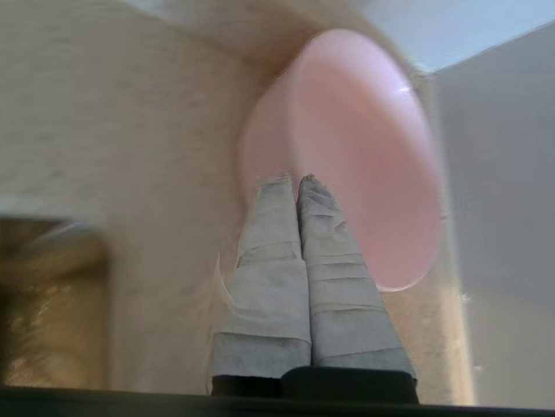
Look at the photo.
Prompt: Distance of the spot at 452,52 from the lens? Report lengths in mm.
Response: 240 millimeters

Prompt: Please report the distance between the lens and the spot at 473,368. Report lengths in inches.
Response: 9.1 inches

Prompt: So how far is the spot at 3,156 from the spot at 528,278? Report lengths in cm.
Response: 25.8 centimeters

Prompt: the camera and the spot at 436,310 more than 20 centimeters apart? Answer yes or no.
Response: yes

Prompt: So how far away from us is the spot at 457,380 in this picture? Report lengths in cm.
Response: 22.8 centimeters

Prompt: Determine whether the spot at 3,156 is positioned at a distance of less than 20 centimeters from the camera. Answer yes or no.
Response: yes

